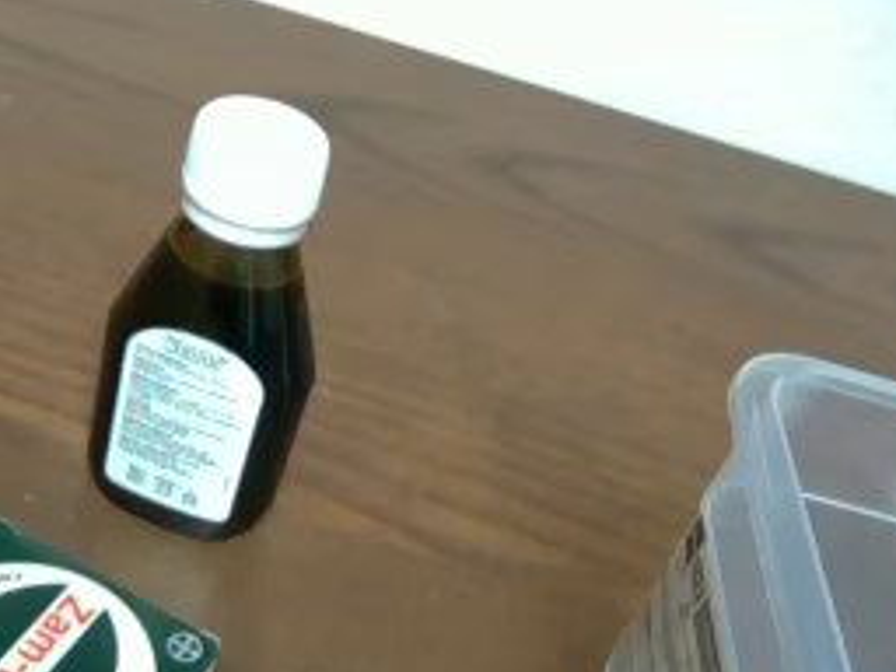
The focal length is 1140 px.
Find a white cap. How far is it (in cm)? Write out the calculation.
Pixel: (257, 162)
Edge pixels: (238, 244), (269, 104)
Size in pixels = √((269 - 238)² + (244 - 104)²) = 143 px
Real size ≈ 3.2 cm
Distance = focal length × real size / size in pixels = 1140 × 3.2 / 143 = 25.5 cm
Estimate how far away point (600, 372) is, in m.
0.411
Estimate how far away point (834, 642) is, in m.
0.190
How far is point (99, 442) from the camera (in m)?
0.298
